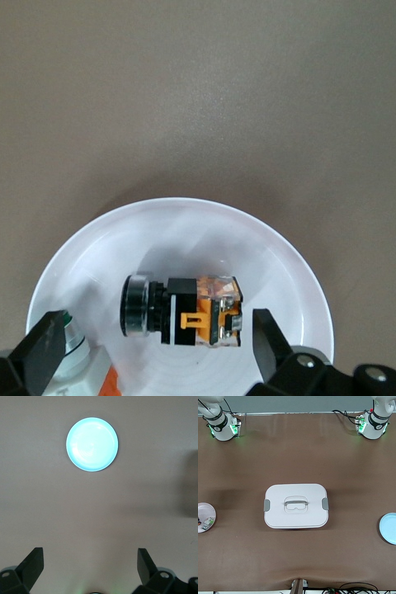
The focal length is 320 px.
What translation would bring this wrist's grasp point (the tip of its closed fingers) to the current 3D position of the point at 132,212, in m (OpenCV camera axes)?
(-0.020, -0.051, 0.035)

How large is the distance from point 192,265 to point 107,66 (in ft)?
0.451

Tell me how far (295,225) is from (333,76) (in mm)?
95

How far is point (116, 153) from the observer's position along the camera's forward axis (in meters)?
0.203

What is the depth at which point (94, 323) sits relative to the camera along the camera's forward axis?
0.207m

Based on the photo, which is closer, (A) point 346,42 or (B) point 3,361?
(B) point 3,361

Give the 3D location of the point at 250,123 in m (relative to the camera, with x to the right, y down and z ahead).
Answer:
(0.032, -0.047, 0.202)

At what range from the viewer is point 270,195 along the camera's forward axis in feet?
0.679

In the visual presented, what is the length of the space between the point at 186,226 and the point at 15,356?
115 mm

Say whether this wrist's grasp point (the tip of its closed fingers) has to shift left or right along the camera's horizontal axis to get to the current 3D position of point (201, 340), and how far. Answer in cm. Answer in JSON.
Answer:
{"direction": "right", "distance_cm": 2.2}

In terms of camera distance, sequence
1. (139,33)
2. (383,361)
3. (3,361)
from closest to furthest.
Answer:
1. (3,361)
2. (139,33)
3. (383,361)

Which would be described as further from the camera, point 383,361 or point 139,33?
point 383,361

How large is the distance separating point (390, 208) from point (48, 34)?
0.243 m

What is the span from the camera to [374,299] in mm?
214

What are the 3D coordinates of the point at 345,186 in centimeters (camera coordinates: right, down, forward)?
(9.3, -0.7, 20.7)

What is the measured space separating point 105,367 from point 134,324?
5.3 centimetres

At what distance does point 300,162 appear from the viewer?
20.5 cm

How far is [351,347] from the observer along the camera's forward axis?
216 mm

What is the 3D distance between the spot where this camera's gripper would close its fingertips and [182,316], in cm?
1.6

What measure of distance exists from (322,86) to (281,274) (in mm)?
120

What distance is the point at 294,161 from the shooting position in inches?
8.07

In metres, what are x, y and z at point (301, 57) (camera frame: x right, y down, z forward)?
(0.063, -0.086, 0.199)

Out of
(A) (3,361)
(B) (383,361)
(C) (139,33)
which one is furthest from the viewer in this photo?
(B) (383,361)

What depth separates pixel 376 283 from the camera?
213mm

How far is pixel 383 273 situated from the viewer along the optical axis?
21.2 cm

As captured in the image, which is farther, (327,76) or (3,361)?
(327,76)

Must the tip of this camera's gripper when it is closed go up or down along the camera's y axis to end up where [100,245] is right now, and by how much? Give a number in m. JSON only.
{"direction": "up", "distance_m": 0.030}
